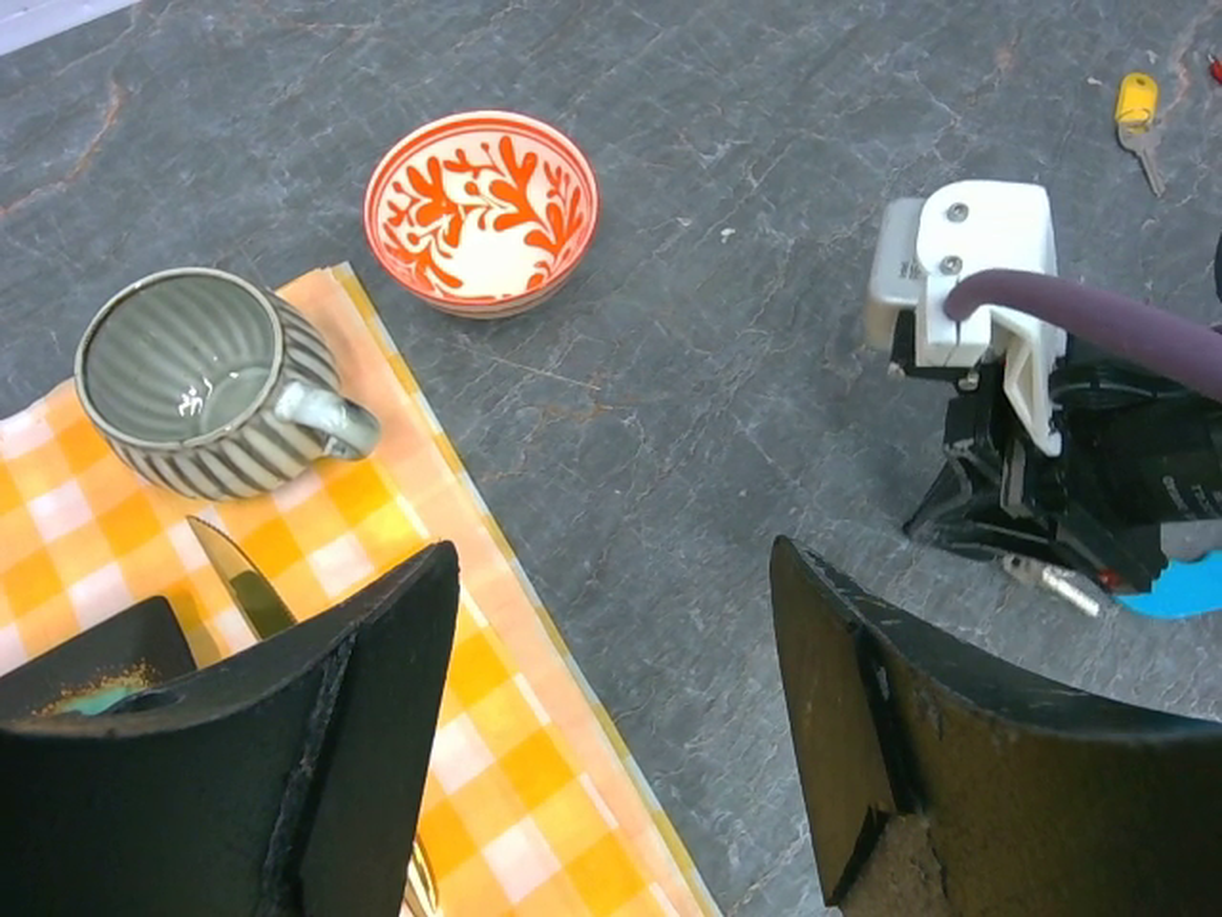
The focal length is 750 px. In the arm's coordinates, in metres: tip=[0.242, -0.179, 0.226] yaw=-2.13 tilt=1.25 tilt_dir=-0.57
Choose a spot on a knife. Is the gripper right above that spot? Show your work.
Knife: at (239, 574)
Where the gripper would land: (617, 669)
Gap right in the image ≈ -0.181 m
Gap up in the image ≈ 0.044 m
Image right, in the arm's axes = (cos(yaw), sin(yaw)) = (cos(-2.13), sin(-2.13)) = (-0.531, -0.848)
Image up, in the arm's axes = (-sin(yaw), cos(yaw)) = (0.848, -0.531)
Move = gap right × image right + gap up × image up = -0.181 × (-0.531, -0.848) + 0.044 × (0.848, -0.531) = (0.133, 0.130) m
New position = tip + move = (0.242, -0.179) + (0.133, 0.130) = (0.375, -0.049) m
Length of the move = √(0.133² + 0.130²) = 0.186 m
Lined up (within 0.02 m)? 0.186 ≥ 0.02, so no
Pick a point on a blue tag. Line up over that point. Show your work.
Blue tag: at (1175, 589)
Where the gripper would land: (617, 669)
Gap right in the image ≈ 0.269 m
Gap up in the image ≈ 0.034 m
Image right, in the arm's axes = (cos(yaw), sin(yaw)) = (cos(-2.13), sin(-2.13)) = (-0.531, -0.848)
Image up, in the arm's axes = (-sin(yaw), cos(yaw)) = (0.848, -0.531)
Move = gap right × image right + gap up × image up = 0.269 × (-0.531, -0.848) + 0.034 × (0.848, -0.531) = (-0.114, -0.246) m
New position = tip + move = (0.242, -0.179) + (-0.114, -0.246) = (0.128, -0.425) m
Length of the move = √((-0.114)² + (-0.246)²) = 0.271 m
Lined up before the move (within 0.02 m)? 0.271 ≥ 0.02, so no
